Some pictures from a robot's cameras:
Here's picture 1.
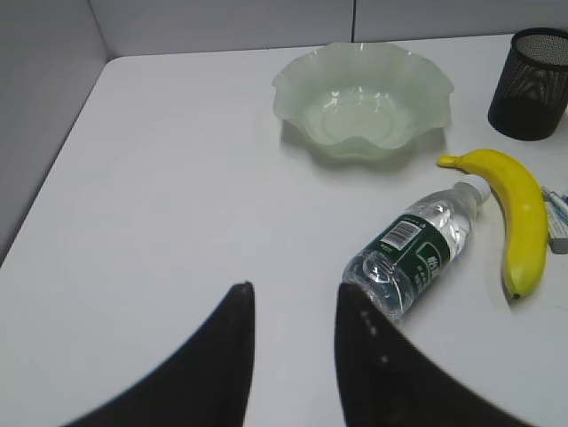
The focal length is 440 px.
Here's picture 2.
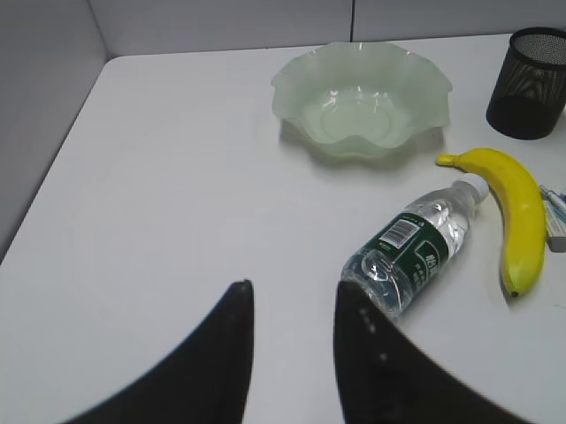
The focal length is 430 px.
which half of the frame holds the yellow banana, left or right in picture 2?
Right.
